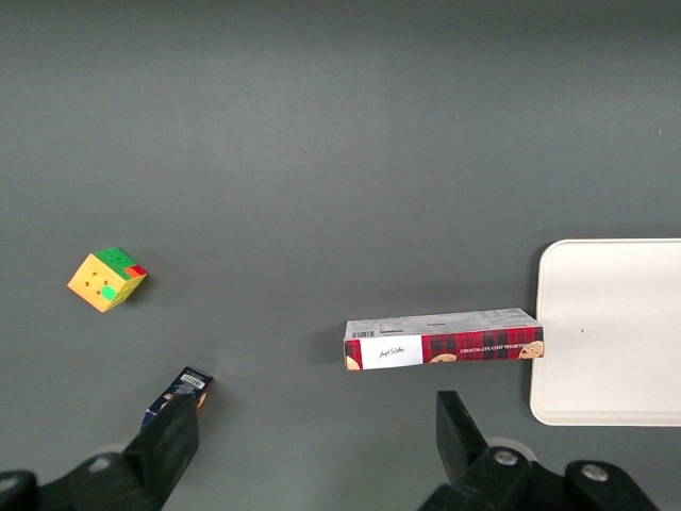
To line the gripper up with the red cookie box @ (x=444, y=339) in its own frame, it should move 131 millimeters to the right and 91 millimeters down.
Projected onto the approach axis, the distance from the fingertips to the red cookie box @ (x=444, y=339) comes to 307 millimeters.
